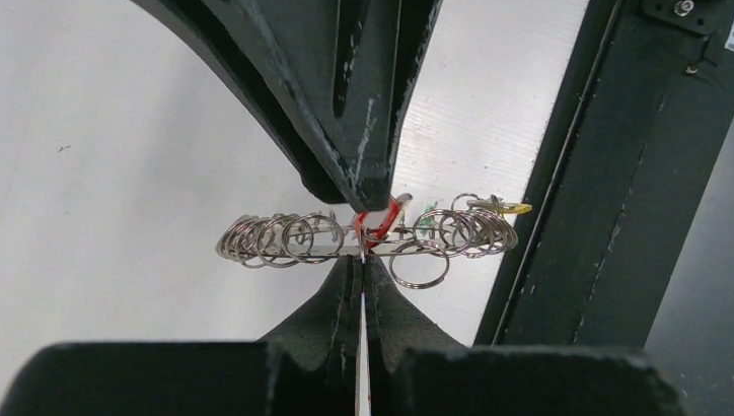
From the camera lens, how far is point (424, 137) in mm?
397

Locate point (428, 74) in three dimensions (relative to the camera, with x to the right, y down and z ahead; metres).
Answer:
(0.055, -0.119, 0.394)

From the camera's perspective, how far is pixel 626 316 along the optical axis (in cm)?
40.5

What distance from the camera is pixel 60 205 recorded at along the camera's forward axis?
0.40 m

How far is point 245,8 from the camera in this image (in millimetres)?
103

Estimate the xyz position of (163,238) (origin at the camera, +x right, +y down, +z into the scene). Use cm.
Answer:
(-18.5, 2.8, 40.1)

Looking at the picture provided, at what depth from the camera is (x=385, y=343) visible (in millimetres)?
76

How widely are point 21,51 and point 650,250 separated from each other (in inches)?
23.57

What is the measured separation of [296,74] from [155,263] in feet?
1.13

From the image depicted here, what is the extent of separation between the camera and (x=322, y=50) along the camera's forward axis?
0.12 m

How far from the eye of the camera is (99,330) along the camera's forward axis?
40.4 cm

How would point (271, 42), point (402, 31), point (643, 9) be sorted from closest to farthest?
1. point (271, 42)
2. point (402, 31)
3. point (643, 9)

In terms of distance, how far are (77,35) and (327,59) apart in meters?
0.38

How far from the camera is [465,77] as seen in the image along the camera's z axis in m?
0.39

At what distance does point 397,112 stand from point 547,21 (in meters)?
0.33

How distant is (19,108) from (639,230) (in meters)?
0.57

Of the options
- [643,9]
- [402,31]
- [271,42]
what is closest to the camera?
[271,42]

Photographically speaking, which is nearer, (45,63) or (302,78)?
(302,78)

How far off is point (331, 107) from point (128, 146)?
340mm

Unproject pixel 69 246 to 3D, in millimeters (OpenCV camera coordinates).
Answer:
(-273, 35, 400)

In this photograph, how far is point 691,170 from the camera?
15.69 inches

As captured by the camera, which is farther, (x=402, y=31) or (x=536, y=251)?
(x=536, y=251)

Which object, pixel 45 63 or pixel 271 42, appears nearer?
pixel 271 42
